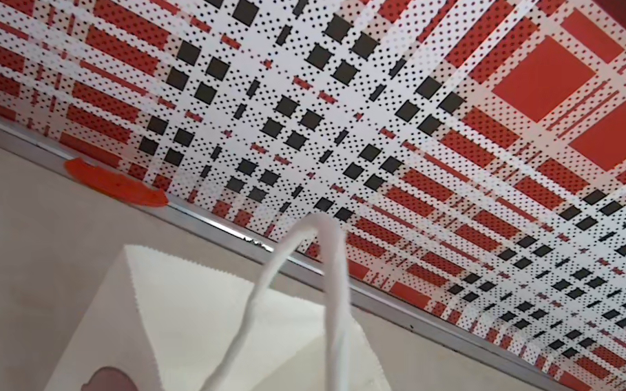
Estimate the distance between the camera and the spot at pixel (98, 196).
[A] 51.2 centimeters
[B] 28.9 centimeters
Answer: [A] 51.2 centimeters
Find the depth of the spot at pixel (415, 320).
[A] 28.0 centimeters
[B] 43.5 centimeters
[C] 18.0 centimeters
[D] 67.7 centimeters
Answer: [D] 67.7 centimeters
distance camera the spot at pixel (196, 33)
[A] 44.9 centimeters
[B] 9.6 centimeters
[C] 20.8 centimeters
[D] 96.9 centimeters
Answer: [A] 44.9 centimeters
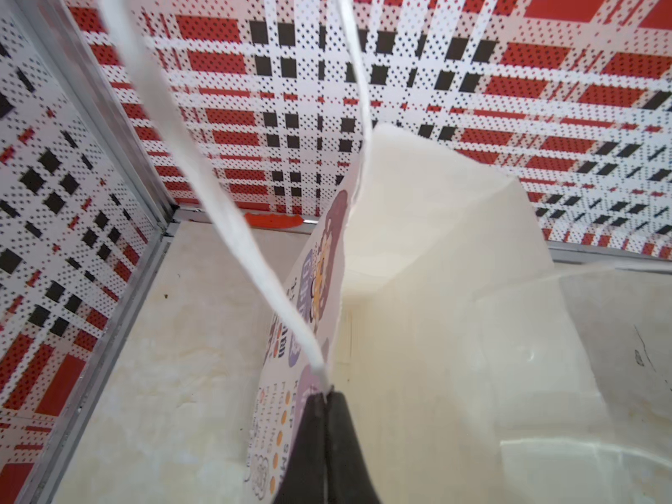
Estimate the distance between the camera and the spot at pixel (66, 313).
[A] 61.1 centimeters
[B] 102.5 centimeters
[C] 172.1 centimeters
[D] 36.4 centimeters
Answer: [D] 36.4 centimeters
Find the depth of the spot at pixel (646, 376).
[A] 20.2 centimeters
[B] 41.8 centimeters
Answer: [B] 41.8 centimeters
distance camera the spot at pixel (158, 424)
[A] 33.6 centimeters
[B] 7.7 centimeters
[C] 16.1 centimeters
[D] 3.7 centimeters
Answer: [A] 33.6 centimeters
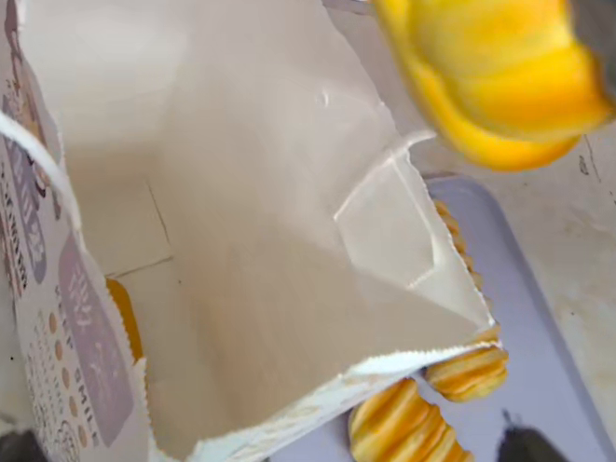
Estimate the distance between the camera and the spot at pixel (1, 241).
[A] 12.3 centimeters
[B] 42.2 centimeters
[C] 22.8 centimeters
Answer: [B] 42.2 centimeters
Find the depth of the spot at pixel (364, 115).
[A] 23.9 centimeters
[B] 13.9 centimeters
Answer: [A] 23.9 centimeters
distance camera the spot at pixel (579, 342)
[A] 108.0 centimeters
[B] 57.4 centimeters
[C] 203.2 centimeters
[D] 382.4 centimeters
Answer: [B] 57.4 centimeters
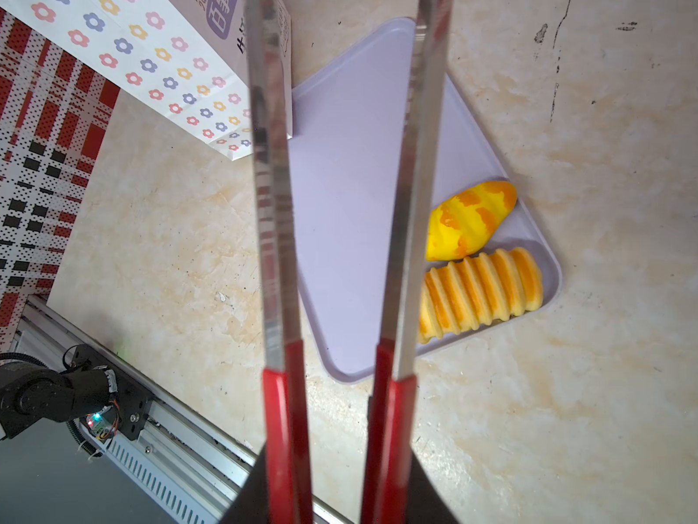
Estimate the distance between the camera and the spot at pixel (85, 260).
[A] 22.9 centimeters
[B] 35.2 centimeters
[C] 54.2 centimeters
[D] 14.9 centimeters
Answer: [C] 54.2 centimeters
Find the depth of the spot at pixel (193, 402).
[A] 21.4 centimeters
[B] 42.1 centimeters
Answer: [B] 42.1 centimeters
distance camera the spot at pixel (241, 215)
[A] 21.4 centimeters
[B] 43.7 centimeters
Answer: [B] 43.7 centimeters
